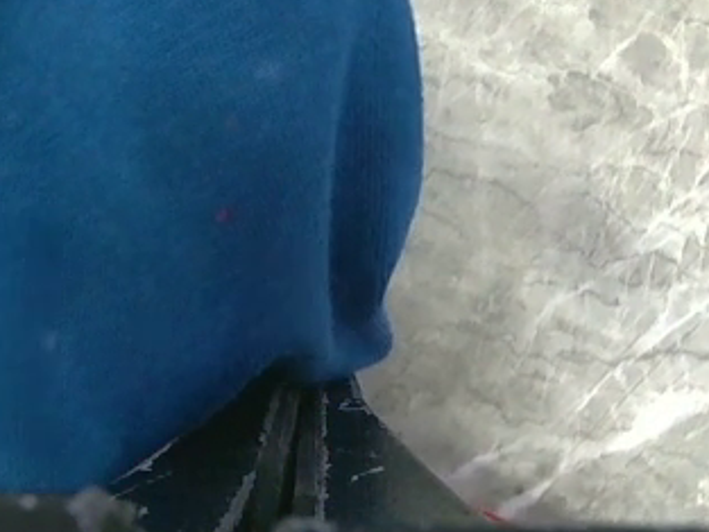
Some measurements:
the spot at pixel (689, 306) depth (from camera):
228mm
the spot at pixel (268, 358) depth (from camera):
109mm
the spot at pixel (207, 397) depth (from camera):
109mm
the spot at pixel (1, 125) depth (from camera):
107mm
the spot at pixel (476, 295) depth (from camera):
217mm
